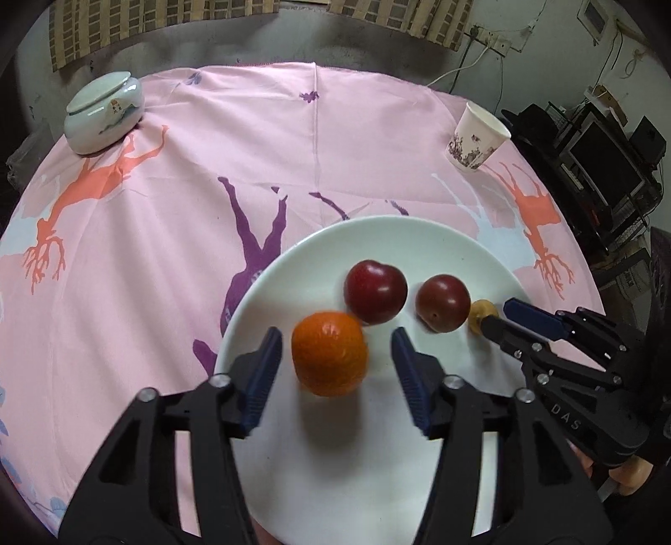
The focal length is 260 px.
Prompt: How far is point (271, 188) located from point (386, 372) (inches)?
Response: 7.0 inches

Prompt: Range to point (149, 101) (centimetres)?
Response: 27.3 centimetres

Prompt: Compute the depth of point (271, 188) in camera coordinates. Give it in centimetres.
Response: 21.9 centimetres

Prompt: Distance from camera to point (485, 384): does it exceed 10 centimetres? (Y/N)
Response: Y

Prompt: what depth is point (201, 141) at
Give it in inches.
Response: 9.2 inches

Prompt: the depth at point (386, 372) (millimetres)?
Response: 159 millimetres

